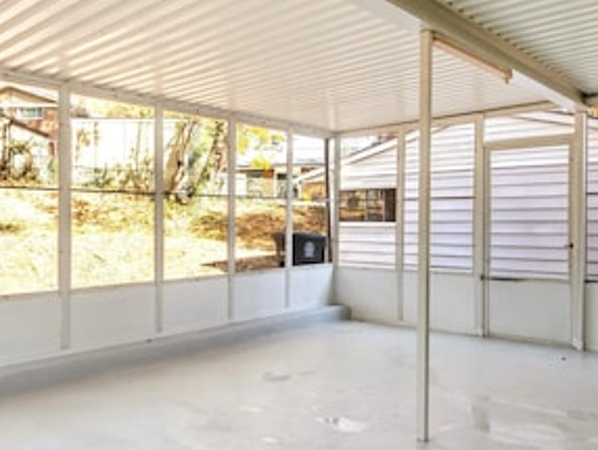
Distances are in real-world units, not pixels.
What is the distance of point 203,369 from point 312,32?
10.6 feet

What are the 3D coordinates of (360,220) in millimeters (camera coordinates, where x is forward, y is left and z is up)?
(8593, -833, 63)

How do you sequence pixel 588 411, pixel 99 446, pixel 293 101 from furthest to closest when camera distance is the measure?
pixel 293 101, pixel 588 411, pixel 99 446

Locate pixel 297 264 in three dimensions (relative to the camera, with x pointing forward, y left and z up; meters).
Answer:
(8.24, 0.07, -0.56)

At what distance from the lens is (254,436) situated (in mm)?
3797

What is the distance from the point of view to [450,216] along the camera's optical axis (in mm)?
7679

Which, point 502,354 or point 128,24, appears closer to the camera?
point 128,24

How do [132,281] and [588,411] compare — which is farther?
[132,281]

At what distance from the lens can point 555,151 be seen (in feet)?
22.9

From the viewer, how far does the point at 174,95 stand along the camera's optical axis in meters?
6.25

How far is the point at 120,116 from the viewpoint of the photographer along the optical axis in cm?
600

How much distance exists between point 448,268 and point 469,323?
2.34 feet

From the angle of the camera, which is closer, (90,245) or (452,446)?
(452,446)

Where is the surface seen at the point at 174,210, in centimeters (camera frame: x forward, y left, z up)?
(647, 144, 17)

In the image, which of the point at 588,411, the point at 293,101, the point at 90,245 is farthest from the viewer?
the point at 293,101

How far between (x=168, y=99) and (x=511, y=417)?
4.53 m

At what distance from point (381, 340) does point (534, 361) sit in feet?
5.50

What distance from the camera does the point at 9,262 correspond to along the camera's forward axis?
4.97m

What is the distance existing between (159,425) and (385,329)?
4.43 metres

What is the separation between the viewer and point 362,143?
28.2 feet

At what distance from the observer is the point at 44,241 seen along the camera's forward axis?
524 cm

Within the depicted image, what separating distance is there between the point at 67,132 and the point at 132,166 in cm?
82

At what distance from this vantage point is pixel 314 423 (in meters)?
4.09
